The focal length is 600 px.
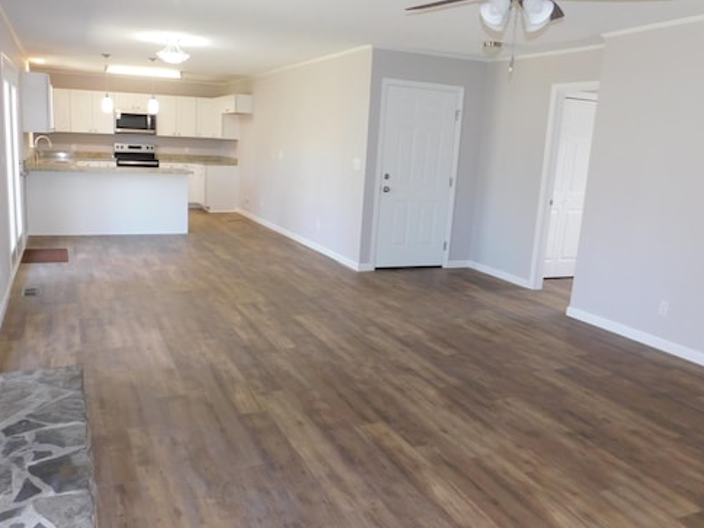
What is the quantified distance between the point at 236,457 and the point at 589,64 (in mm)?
4889

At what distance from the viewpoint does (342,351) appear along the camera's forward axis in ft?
14.1

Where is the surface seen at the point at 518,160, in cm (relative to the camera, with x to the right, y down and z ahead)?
(182, -113, 670)

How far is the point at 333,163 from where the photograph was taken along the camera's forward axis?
7447 millimetres

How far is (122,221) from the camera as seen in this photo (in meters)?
8.26

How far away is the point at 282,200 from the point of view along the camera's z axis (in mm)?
9110

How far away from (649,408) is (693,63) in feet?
8.41

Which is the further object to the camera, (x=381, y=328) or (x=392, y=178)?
(x=392, y=178)

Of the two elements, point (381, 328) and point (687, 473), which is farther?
point (381, 328)

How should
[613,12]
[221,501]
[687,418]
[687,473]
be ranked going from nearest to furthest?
[221,501], [687,473], [687,418], [613,12]

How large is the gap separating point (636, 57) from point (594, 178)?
3.32 ft

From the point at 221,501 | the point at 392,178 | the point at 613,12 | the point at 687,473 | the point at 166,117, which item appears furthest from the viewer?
the point at 166,117

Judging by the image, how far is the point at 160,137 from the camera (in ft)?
36.9

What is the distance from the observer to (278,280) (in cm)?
627

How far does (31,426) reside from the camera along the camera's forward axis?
100 inches

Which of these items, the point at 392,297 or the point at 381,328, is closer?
the point at 381,328

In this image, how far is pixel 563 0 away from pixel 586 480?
3040 mm

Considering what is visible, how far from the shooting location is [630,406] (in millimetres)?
3702

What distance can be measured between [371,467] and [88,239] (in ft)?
20.6

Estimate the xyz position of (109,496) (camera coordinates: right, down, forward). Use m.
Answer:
(-1.00, 0.96, 2.45)

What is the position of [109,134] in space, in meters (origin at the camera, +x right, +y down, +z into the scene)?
(-4.39, -2.34, 10.84)

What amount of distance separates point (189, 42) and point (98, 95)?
15.0 ft

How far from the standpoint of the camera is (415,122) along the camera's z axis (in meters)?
6.85
